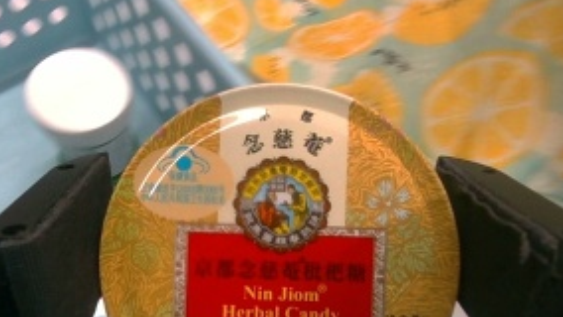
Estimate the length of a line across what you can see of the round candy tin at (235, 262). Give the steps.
Physical size: about 6.3 cm
Edge pixels: (102, 262), (458, 262)
Size in the image = 458 - 102 = 356 px
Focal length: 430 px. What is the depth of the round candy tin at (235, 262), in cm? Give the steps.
Depth = focal length * physical size / size in the image = 430 * 6.3 / 356 = 7.6 cm
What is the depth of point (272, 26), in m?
0.26
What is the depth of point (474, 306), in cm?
7.9
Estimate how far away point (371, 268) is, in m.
0.07
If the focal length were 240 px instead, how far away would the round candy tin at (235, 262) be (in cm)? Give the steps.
Depth = focal length * physical size / size in the image = 240 * 6.3 / 356 = 4.2 cm
